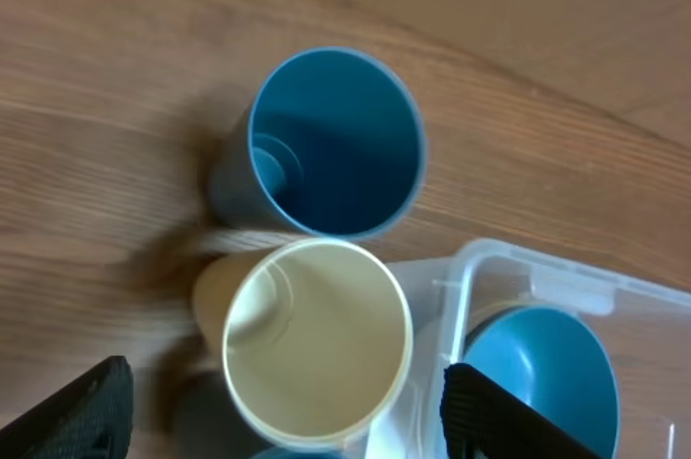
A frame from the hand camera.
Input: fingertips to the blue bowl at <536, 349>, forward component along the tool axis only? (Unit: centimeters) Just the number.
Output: 23.2
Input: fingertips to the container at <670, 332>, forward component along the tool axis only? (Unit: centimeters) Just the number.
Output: 23.3
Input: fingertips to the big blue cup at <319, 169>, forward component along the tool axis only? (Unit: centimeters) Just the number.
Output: 24.4
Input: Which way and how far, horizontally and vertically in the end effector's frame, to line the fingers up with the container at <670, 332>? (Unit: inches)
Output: 12.5 to the right, then 7.3 down
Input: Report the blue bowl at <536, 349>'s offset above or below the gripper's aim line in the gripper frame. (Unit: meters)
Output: 0.204 down
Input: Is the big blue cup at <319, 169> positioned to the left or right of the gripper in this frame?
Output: right
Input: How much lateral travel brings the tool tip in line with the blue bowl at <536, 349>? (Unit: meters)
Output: 0.209 to the right
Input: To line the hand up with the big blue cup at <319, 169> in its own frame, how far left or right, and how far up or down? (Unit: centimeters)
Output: 2.1 to the right, then 4.7 down
